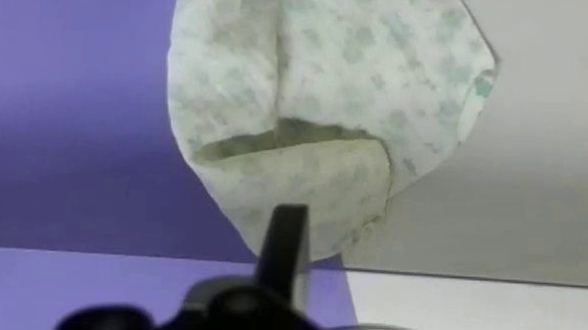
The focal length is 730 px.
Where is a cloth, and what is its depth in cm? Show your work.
Position in the image: (334, 64)
Opposite edges: (173, 25), (476, 25)
Size in the image = 476 - 173 = 303 px
Physical size ~ 18.7 cm
Depth = focal length * physical size / size in the image = 730 * 18.7 / 303 = 45.1 cm
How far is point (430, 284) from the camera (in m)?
0.540
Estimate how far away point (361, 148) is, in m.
0.473
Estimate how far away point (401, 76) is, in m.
0.473
